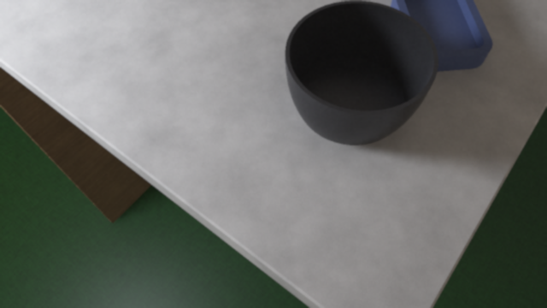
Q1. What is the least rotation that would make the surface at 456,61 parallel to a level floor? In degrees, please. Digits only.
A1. 89

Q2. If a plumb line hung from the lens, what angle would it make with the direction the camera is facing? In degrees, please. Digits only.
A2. 30

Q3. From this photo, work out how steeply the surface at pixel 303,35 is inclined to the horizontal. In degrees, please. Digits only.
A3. 86

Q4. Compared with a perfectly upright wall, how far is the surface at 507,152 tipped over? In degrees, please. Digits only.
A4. 90

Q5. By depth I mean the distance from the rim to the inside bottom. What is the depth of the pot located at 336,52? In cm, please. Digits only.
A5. 6

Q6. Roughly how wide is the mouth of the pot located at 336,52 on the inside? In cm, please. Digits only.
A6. 13

